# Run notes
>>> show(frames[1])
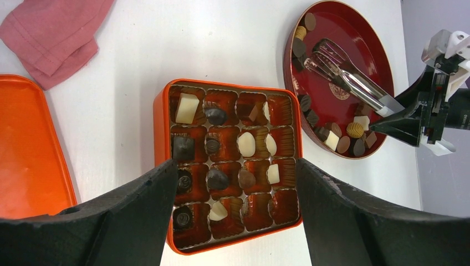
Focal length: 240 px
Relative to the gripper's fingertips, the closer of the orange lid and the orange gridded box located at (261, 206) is the orange gridded box.
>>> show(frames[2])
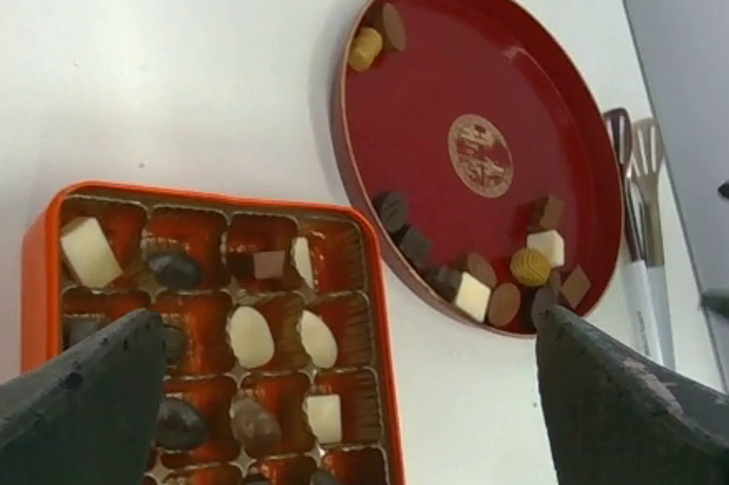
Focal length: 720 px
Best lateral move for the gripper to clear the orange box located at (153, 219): right.
